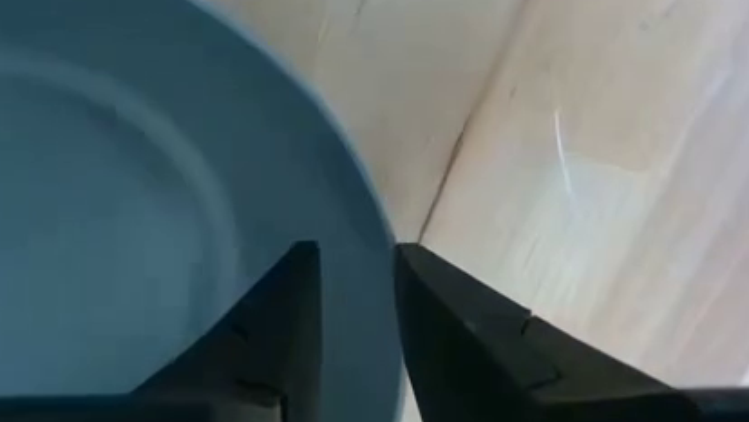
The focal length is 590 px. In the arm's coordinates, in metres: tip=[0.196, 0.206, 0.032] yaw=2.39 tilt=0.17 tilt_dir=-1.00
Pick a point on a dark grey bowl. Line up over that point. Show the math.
Dark grey bowl: pixel (42, 160)
Where the gripper would land: (377, 229)
Offset right in the picture ≈ -0.079 m
Offset up in the picture ≈ 0.010 m
Picture right, in the arm's axes = (cos(yaw), sin(yaw)) = (cos(2.39), sin(2.39)) = (-0.731, 0.683)
Picture up, in the arm's axes = (-sin(yaw), cos(yaw)) = (-0.683, -0.731)
Move = offset right · picture right + offset up · picture up = -0.079 · (-0.731, 0.683) + 0.010 · (-0.683, -0.731) = (0.051, -0.061) m
Target = tip + move = (0.196, 0.206) + (0.051, -0.061) = (0.247, 0.145) m
Distance to move = √(0.051² + (-0.061)²) = 0.080 m
Lined up to begin with (within 0.02 m)? 0.080 ≥ 0.02, so no
